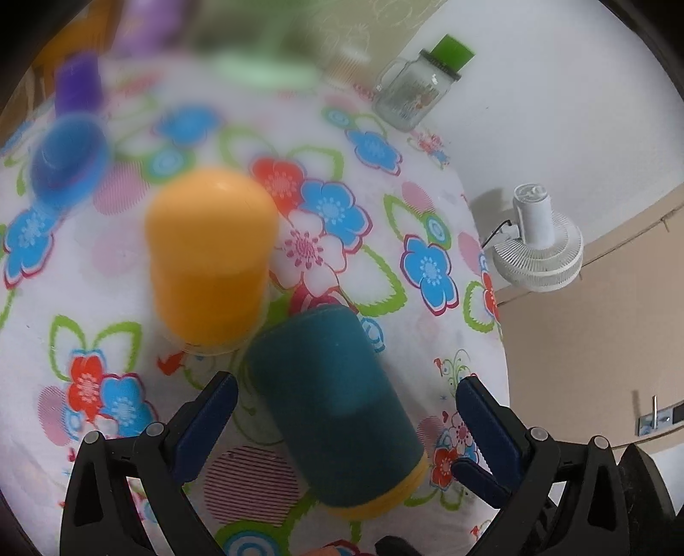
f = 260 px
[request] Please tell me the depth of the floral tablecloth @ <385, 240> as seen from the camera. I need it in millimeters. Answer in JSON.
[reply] {"value_mm": 237}
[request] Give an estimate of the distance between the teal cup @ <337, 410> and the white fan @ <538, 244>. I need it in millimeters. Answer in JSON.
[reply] {"value_mm": 681}
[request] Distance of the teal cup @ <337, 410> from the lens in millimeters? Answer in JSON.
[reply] {"value_mm": 109}
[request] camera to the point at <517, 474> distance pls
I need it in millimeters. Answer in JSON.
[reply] {"value_mm": 53}
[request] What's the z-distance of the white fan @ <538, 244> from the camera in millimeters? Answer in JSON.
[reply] {"value_mm": 531}
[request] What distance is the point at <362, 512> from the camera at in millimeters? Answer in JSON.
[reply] {"value_mm": 95}
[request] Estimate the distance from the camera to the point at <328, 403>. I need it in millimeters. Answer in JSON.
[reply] {"value_mm": 109}
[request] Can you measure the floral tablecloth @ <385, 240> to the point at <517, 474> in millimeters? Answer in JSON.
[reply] {"value_mm": 213}
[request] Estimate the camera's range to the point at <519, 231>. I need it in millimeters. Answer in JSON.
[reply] {"value_mm": 558}
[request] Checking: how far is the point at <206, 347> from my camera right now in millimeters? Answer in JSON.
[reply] {"value_mm": 137}
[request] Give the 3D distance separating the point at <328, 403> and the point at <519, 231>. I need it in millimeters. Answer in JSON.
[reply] {"value_mm": 681}
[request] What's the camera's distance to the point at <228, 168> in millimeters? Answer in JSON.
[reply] {"value_mm": 184}
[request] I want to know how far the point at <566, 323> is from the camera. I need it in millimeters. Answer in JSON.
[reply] {"value_mm": 822}
